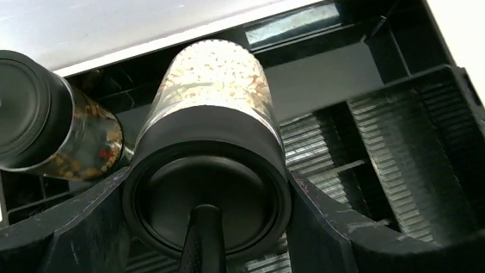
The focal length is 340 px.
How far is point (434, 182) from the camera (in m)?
0.251
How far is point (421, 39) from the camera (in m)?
0.246
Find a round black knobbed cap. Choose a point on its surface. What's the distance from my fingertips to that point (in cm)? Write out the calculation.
Where the fingertips would meet: pixel (210, 177), depth ≈ 14.9 cm
Round black knobbed cap: pixel (19, 135), depth ≈ 16.9 cm
Ahead = object depth − fingertip depth = 16.9 − 14.9 = 2.0 cm
Right of the fingertips ≈ -9.7 cm
Down from the fingertips ≈ -1.9 cm
Distance = √(ahead² + right² + down²) = √(2.0² + (-9.7)² + (-1.9)²) = 10.1 cm
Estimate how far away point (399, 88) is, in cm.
24.5
